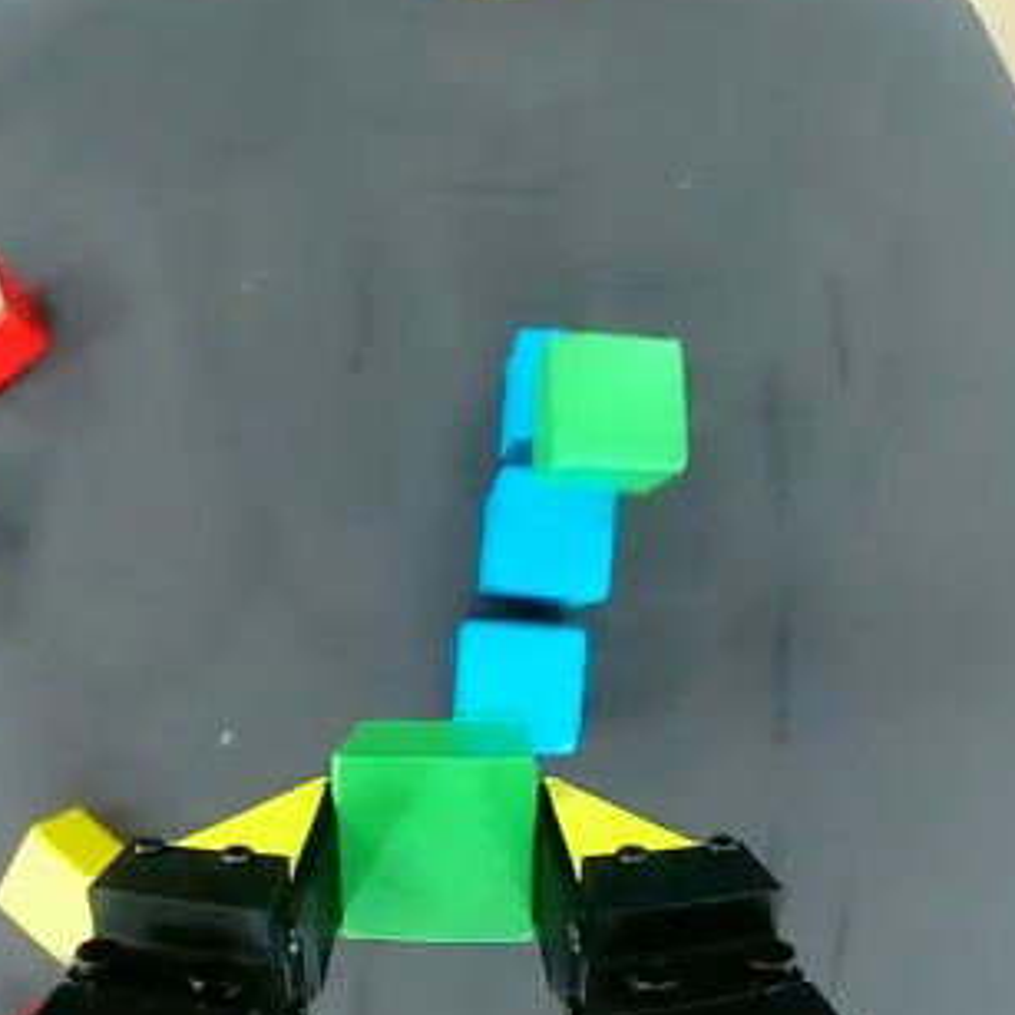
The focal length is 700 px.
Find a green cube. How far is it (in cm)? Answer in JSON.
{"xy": [613, 395], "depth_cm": 14.4}
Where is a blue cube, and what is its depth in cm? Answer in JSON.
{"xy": [547, 550], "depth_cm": 16.8}
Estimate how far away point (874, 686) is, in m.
0.195
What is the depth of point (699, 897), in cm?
6.4
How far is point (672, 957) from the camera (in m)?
0.062
